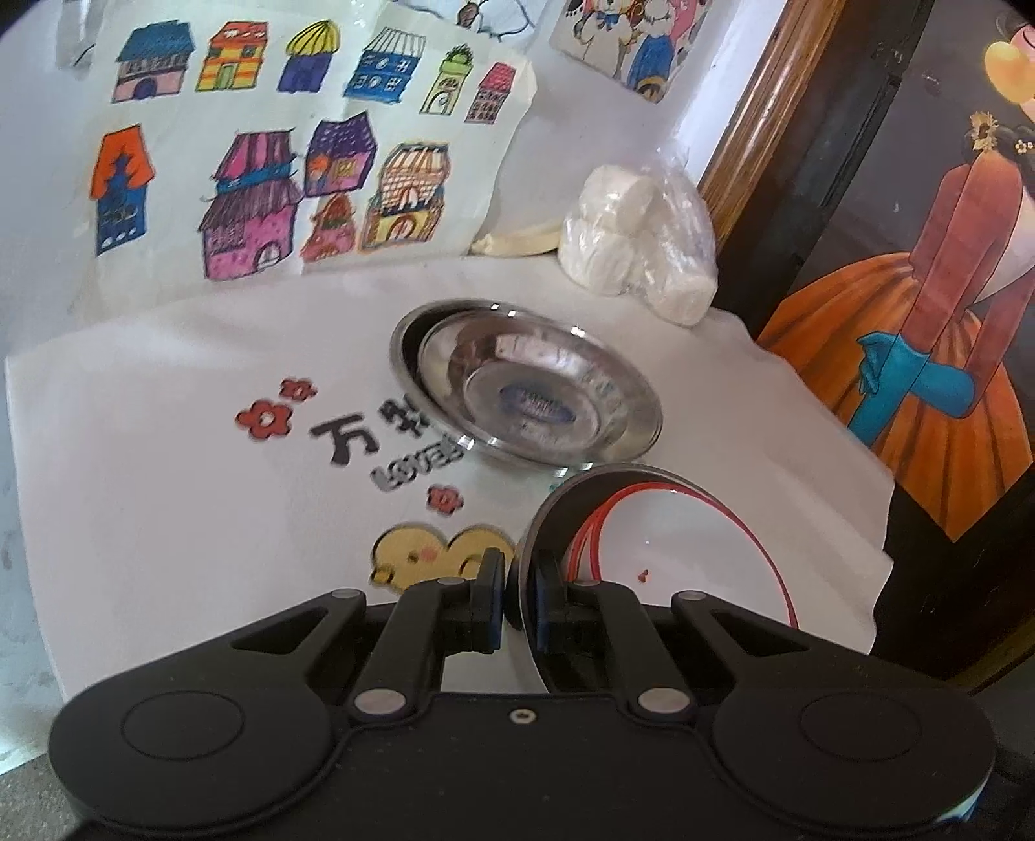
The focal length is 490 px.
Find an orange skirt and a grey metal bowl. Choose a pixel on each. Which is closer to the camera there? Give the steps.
Orange skirt: at (932, 459), depth ≈ 65.8 cm
Grey metal bowl: at (526, 387), depth ≈ 32.2 cm
Comparison: 32.2 < 65.8
Closer to the camera: grey metal bowl
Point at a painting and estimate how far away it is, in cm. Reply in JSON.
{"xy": [246, 229], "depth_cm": 27.6}
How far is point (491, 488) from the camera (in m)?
0.260
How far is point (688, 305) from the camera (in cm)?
51.5
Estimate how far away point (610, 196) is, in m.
0.444
